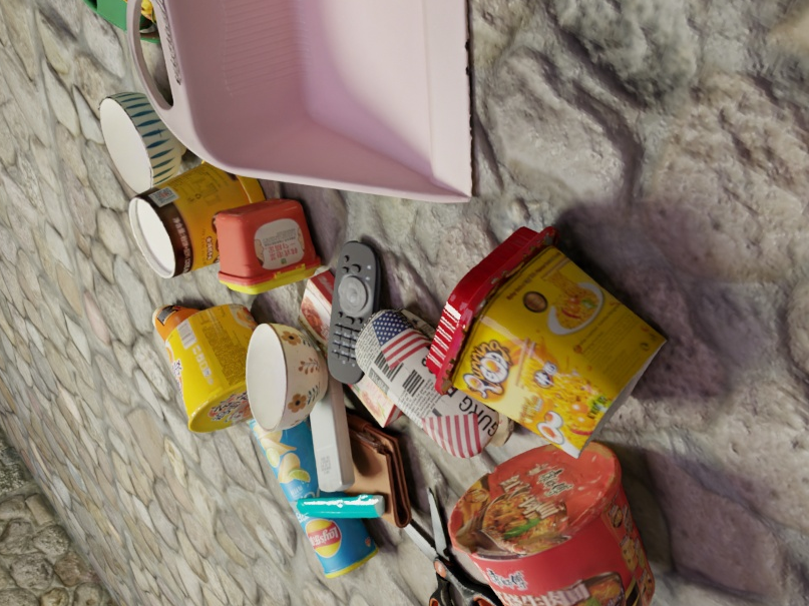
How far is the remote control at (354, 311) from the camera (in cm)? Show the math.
Opposite edges: (361, 241), (345, 384)
Real size across the line of sight ≈ 13.5 cm
Size in pixels = √((361 − 345)² + (384 − 241)²) = 144 px
Focal length ≈ 920 px
Distance = focal length × real size / size in pixels = 920 × 13.5 / 144 = 86.2 cm
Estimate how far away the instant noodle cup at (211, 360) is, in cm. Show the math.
Opposite edges: (211, 306), (211, 431)
Real size across the line of sight ≈ 14.9 cm
Size in pixels = 431 − 306 = 125 px
Distance = focal length × real size / size in pixels = 920 × 14.9 / 125 = 109.7 cm
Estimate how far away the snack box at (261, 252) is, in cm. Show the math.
Opposite edges: (218, 275), (316, 250)
Real size across the line of sight ≈ 10.0 cm
Size in pixels = √((316 − 218)² + (275 − 250)²) = 101 px
Distance = focal length × real size / size in pixels = 920 × 10.0 / 101 = 91.1 cm
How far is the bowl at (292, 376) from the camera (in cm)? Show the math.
Opposite edges: (278, 323), (278, 430)
Real size across the line of sight ≈ 11.3 cm
Size in pixels = 430 − 323 = 107 px
Distance = focal length × real size / size in pixels = 920 × 11.3 / 107 = 97.2 cm
